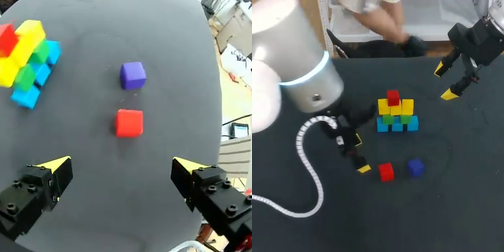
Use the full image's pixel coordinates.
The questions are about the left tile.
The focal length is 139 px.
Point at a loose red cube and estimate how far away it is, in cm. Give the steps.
Location: (129, 123)
Opposite edges: (115, 123), (143, 123)
Apparent size = 143 − 115 = 28 px
True size ≈ 3.5 cm
Distance = focal length × true size ÷ apparent size = 139 × 3.5 ÷ 28 = 17.4 cm
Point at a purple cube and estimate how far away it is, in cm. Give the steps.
Location: (133, 75)
Opposite edges: (132, 61), (132, 89)
Apparent size = 89 − 61 = 28 px
True size ≈ 4.2 cm
Distance = focal length × true size ÷ apparent size = 139 × 4.2 ÷ 28 = 20.9 cm
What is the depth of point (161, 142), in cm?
19.8
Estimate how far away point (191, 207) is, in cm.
6.5
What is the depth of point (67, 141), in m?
0.180
